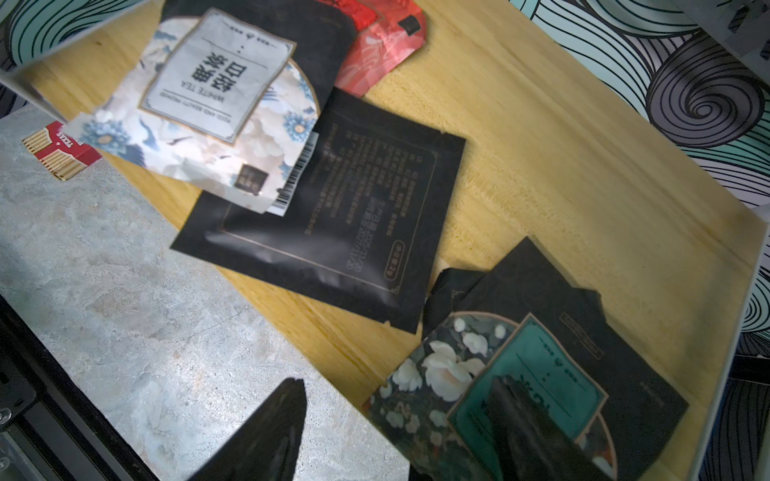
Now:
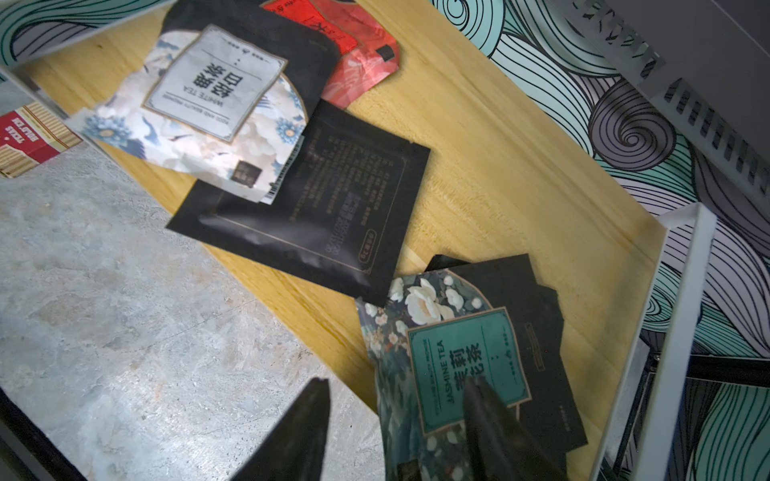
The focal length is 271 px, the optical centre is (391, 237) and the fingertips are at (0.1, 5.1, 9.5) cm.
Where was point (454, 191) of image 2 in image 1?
[494, 187]
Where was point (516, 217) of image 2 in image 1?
[570, 216]
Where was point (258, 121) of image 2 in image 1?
[264, 116]
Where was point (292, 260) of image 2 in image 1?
[309, 280]
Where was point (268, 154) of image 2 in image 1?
[275, 156]
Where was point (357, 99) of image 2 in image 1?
[377, 83]
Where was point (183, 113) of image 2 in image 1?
[181, 113]
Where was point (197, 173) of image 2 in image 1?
[197, 181]
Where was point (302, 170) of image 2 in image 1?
[317, 173]
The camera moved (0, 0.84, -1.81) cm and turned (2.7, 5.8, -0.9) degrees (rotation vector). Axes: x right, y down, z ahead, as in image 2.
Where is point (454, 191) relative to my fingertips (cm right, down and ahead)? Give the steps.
In image 1: (494, 187)
Lens distortion: small
Without the rotation = (494, 187) rotated by (-2.7, -5.8, 0.9) degrees = (464, 203)
Parallax in y = 203 − 191 = 12 px
Pixels from centre = 203 − 237 = -34 px
Depth = (focal length × move down − pixels from centre × move ahead) ÷ parallax = (271 × 0.84 − (-34) × (-1.81)) ÷ 12 = (227.64 − 61.54) ÷ 12 = 166.1 ÷ 12 = 13.8 cm
Right of the camera = (x − centre x) × depth ÷ focal length = (454 − 391) × 13.8 ÷ 271 = 3.2 cm
Down from the camera = (y − centre y) × depth ÷ focal length = (191 − 237) × 13.8 ÷ 271 = -2.3 cm
Offset = (right, down, depth) − fingertips = (3.2, -2.3, 13.8) − (0.1, 5.1, 9.5) = (3.1, -7.4, 4.3) cm
Would closing now pinch that exact spot? no
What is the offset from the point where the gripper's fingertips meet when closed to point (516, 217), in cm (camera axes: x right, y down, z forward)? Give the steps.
In image 1: (570, 216)
Lens distortion: small
Without the rotation = (570, 216) rotated by (-2.7, -5.8, 0.9) degrees = (533, 232)
Parallax in x = 533 − 516 = 17 px
Pixels from centre = 533 − 391 = 142 px
Depth = (focal length × move right − pixels from centre × move ahead) ÷ parallax = (271 × 0 − 142 × (-1.81)) ÷ 17 = (0 − (-257.02)) ÷ 17 = 257.02 ÷ 17 = 15.1 cm
Right of the camera = (x − centre x) × depth ÷ focal length = (516 − 391) × 15.1 ÷ 271 = 7.0 cm
Down from the camera = (y − centre y) × depth ÷ focal length = (217 − 237) × 15.1 ÷ 271 = -1.1 cm
Offset = (right, down, depth) − fingertips = (7.0, -1.1, 15.1) − (0.1, 5.1, 9.5) = (6.9, -6.2, 5.6) cm
Would closing now pinch that exact spot? no
